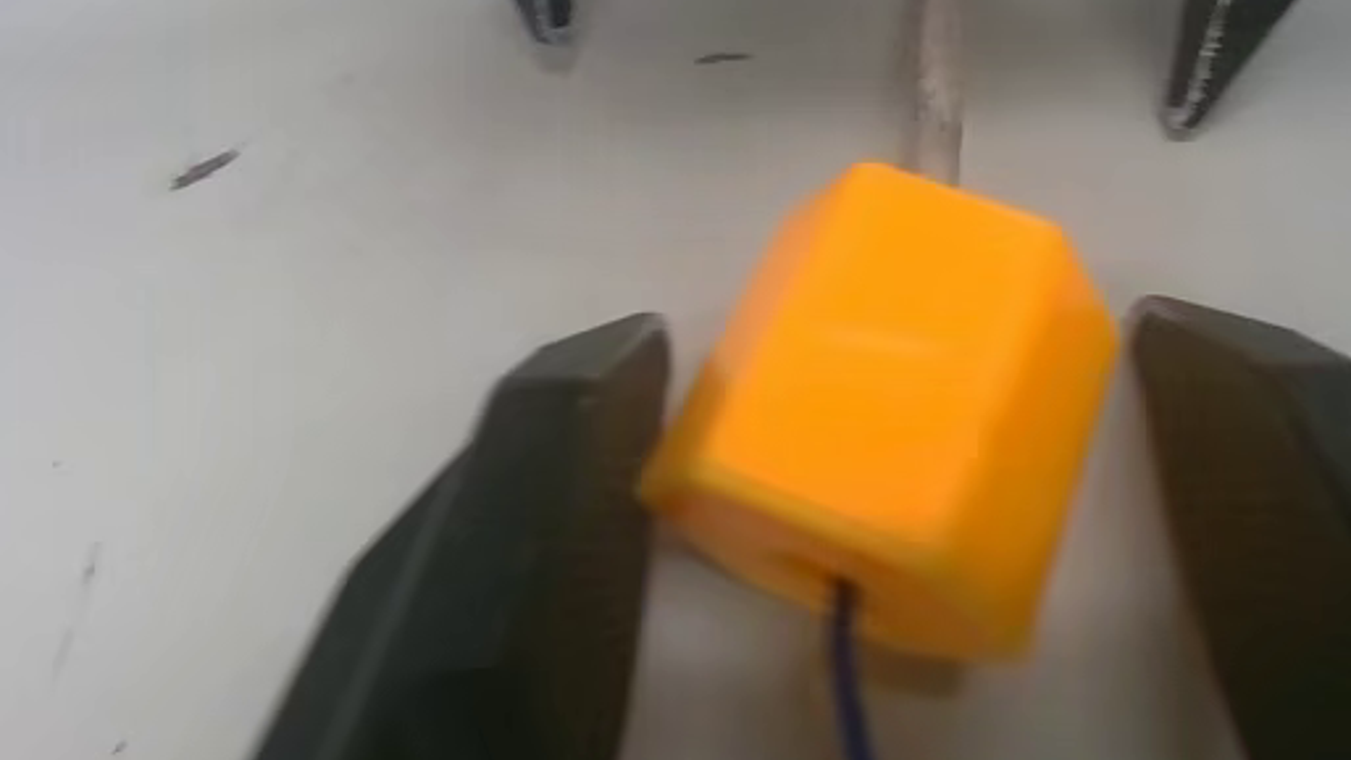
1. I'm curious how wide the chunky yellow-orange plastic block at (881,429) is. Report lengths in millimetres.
Approximately 29mm.
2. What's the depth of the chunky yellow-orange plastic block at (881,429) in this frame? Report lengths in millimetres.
Approximately 71mm.
